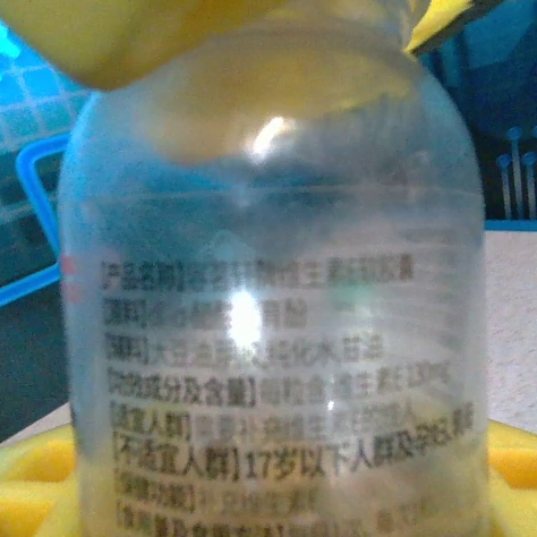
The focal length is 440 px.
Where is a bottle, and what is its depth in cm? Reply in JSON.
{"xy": [270, 202], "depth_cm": 4.8}
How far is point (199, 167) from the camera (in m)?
0.05
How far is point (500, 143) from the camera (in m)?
0.66
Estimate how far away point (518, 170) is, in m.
0.66
